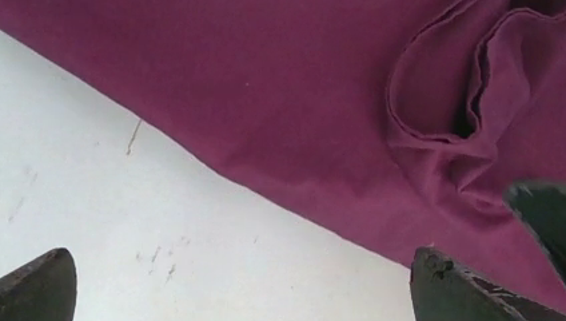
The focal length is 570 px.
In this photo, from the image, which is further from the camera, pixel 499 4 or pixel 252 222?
pixel 499 4

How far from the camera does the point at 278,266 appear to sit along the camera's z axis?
0.363 meters

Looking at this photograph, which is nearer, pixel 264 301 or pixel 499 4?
pixel 264 301

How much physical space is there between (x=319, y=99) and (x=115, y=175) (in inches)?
5.05

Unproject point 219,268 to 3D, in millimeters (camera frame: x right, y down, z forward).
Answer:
(-39, 65, 342)

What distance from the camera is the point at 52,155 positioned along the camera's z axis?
29.7 cm

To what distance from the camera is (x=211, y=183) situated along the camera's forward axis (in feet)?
1.129

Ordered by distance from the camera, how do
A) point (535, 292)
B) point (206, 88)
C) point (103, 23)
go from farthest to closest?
point (535, 292)
point (206, 88)
point (103, 23)

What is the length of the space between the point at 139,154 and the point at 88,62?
0.057 meters

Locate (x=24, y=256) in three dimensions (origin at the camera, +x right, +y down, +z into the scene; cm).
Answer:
(-13.3, 4.9, 28.4)

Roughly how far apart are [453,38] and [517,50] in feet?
0.156

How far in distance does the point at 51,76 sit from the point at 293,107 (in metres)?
0.137

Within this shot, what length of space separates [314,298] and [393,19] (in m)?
0.186

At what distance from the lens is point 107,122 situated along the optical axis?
0.314 meters

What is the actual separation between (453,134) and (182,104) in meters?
0.165

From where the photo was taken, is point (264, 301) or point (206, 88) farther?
point (264, 301)

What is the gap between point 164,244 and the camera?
32.5cm

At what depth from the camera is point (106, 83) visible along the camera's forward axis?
30.6cm

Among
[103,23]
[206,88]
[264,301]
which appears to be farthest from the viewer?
[264,301]

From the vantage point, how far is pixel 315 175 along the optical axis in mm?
345

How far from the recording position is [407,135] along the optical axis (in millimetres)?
331

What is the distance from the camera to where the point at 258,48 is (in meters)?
0.338

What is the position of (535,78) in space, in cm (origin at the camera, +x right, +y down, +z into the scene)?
(19.4, -6.3, 45.6)
